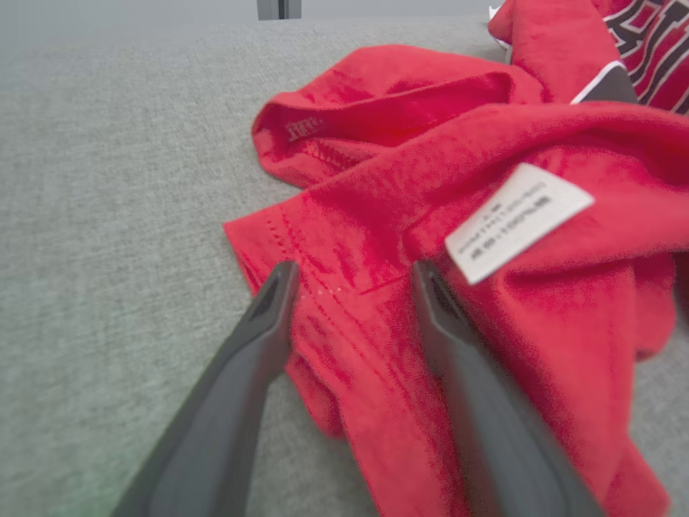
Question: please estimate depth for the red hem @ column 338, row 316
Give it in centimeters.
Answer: 9.5 cm

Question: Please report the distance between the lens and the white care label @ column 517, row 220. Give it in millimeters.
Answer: 77 mm

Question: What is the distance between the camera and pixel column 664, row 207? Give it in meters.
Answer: 0.076 m

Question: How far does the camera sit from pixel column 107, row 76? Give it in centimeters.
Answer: 16.2 cm

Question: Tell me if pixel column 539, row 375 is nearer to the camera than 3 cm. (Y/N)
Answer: N

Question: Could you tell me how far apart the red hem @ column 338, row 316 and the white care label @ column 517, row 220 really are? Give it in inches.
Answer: 2.0 in

